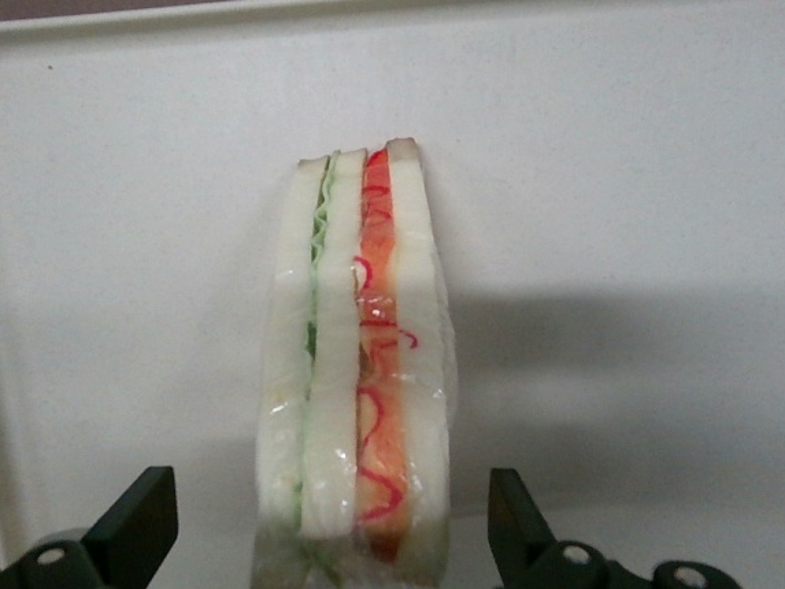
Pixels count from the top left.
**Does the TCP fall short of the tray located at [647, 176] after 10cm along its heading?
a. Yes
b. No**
b. No

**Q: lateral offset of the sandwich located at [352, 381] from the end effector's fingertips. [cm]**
Right: 0.6cm

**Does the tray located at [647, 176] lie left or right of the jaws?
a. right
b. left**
a. right

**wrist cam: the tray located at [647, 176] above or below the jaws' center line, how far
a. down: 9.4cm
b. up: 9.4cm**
b. up: 9.4cm

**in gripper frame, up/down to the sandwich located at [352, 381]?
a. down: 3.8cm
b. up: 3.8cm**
b. up: 3.8cm

